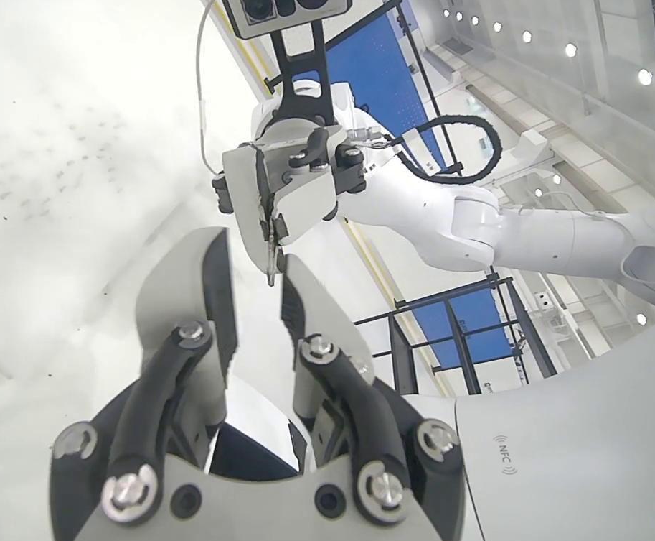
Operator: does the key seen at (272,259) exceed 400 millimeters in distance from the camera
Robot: Nope
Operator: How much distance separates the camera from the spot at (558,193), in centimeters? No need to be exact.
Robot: 623 centimeters, roughly.
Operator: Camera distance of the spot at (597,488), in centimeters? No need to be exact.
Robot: It's about 33 centimeters away.
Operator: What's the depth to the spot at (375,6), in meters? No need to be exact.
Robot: It's roughly 2.49 meters from the lens.
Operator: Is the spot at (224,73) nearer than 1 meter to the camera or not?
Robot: Yep
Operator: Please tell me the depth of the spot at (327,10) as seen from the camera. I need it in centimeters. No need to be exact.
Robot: Around 18 centimeters.
